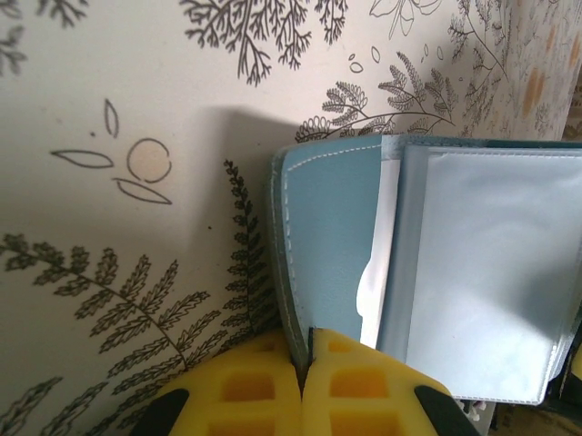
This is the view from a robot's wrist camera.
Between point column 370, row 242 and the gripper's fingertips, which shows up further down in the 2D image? The gripper's fingertips
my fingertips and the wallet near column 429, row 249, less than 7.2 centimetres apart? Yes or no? Yes
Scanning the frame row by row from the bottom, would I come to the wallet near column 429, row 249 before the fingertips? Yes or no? No
